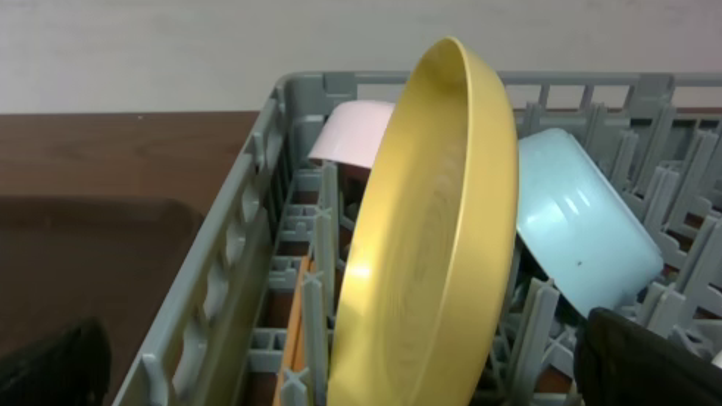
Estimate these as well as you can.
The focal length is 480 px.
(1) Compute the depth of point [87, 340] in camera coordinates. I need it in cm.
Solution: Close to 8.6 cm.
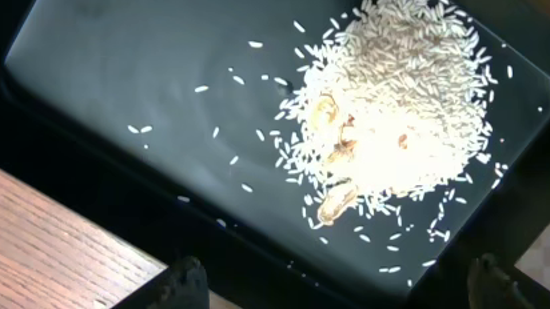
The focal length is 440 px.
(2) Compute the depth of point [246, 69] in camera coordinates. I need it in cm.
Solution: Close to 21.9 cm.
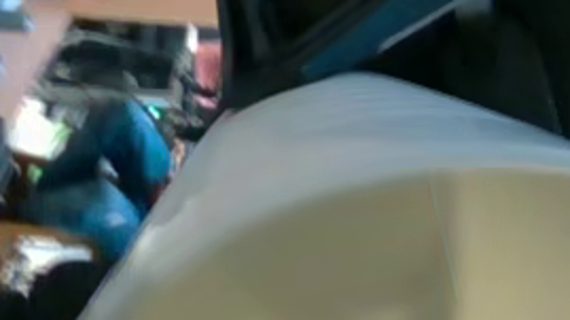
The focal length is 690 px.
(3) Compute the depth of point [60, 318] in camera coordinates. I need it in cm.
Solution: Close to 39.4 cm.
